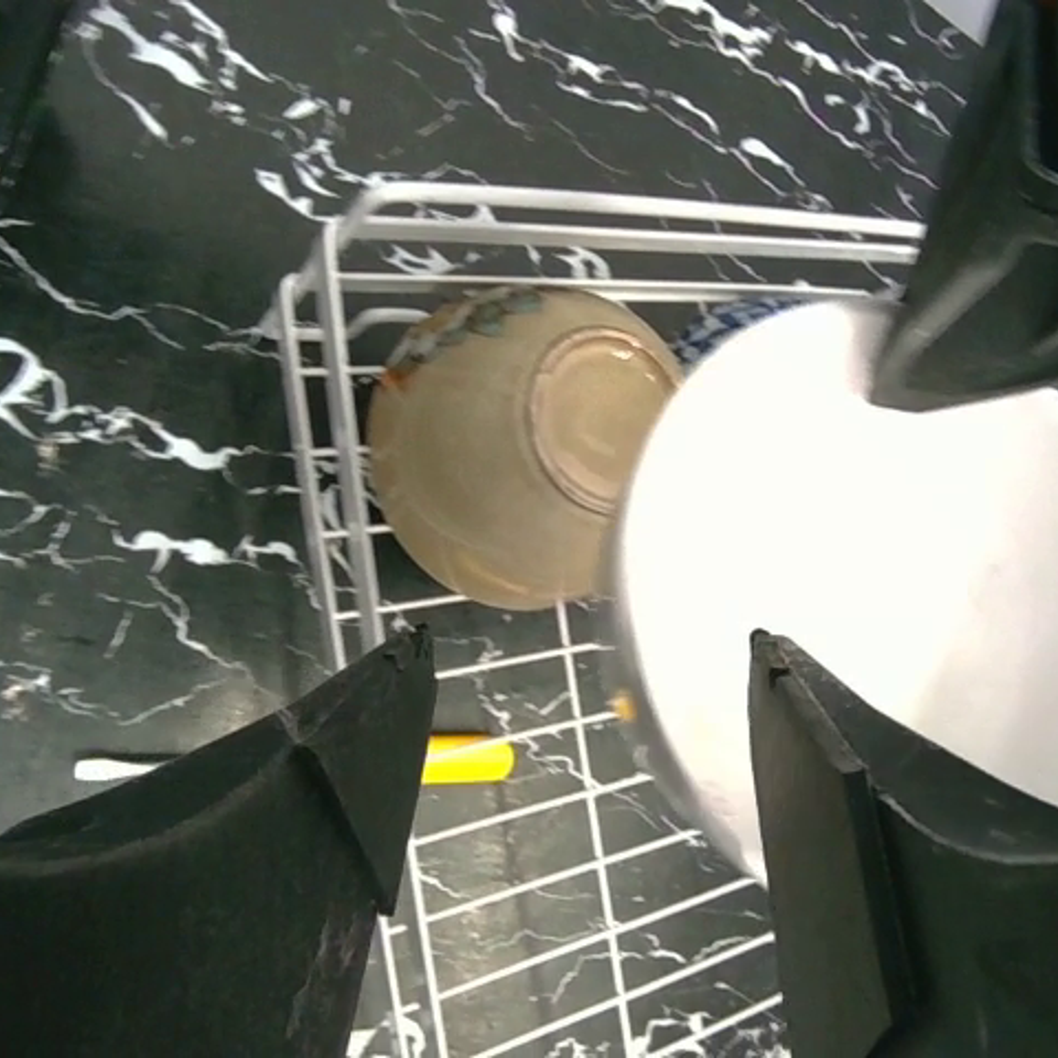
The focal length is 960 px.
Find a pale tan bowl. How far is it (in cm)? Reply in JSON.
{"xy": [532, 375], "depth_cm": 28.2}
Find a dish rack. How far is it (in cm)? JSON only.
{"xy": [688, 243], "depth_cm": 32.6}
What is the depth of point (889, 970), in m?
0.07
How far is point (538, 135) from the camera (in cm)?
41.0
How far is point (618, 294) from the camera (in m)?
0.42
